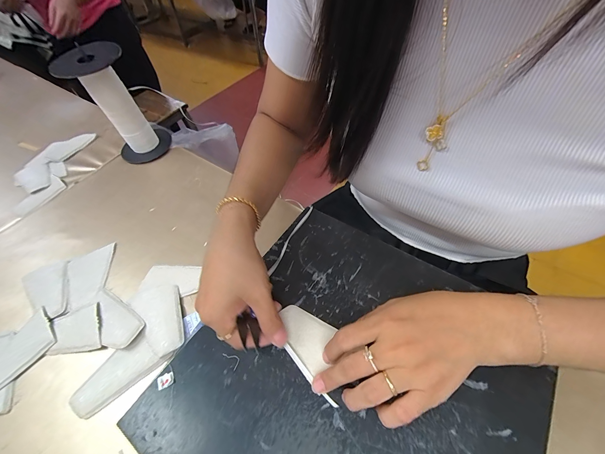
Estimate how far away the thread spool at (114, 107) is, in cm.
46.0
